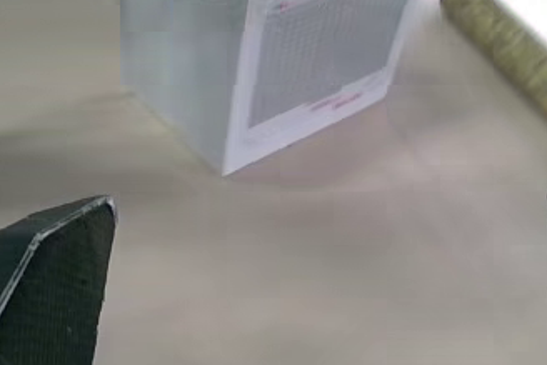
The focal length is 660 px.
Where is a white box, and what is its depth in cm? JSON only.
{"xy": [252, 64], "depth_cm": 36.3}
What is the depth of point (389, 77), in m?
0.481
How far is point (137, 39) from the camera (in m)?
0.416
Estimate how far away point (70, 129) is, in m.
0.415
